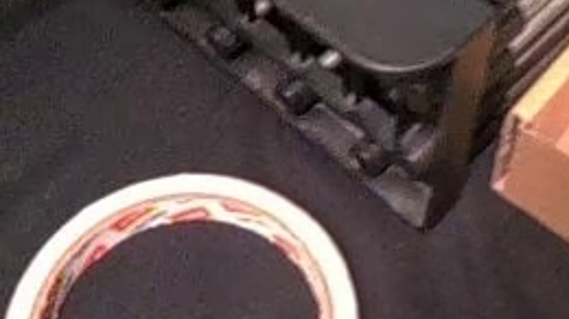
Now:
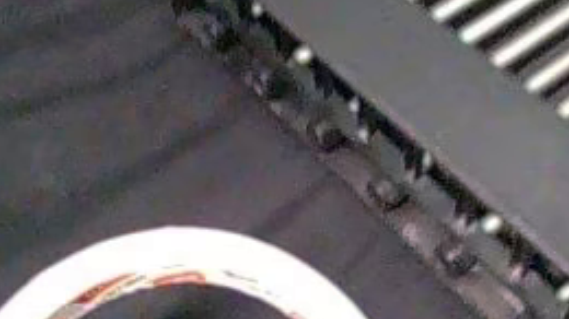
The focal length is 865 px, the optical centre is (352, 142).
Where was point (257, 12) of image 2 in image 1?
out of view
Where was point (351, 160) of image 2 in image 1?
[192, 15]
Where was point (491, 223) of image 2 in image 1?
[329, 60]
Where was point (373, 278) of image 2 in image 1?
[219, 126]
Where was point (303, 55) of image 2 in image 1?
out of view
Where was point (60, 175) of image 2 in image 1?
out of view
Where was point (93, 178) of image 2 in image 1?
out of view
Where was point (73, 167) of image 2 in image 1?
out of view
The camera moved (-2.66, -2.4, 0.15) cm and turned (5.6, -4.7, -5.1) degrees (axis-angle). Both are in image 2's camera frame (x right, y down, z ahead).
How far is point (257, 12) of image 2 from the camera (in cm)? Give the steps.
Match in image 1: out of view, so can't triangulate
Estimated depth ≈ 32.0 cm
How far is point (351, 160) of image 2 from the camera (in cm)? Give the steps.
Match in image 1: (192, 15)
Lens distortion: small
Corrected for the turn = (192, 15) rotated by (-5.6, 4.7, 5.1) degrees = (274, 91)
Parallax in x = 274 - 351 = -77 px
Pixels from centre = 274 - 352 = -78 px
Depth = (focal length × move right - pixels from centre × move ahead) / parallax = (865 × (-2.66) - (-78) × 0.15) / (-77) = (-2300.9 - (-11.7)) / (-77) = -2289.2 / (-77) = 29.7 cm
